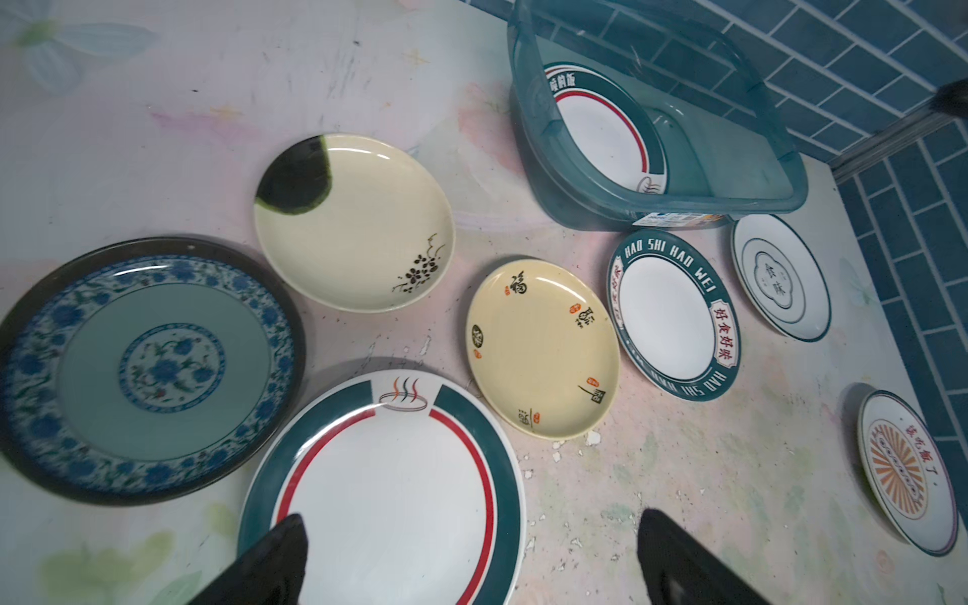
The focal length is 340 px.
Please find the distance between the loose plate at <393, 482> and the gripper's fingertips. 0.164 metres
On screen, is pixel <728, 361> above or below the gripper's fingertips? above
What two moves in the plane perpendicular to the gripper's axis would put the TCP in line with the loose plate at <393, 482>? left by 0.056 metres, down by 0.113 metres
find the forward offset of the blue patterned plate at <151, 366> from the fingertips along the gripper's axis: 0.114 metres
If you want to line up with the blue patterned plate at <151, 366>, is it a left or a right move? left
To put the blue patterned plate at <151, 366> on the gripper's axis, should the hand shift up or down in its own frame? down
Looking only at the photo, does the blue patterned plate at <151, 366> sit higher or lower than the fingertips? higher
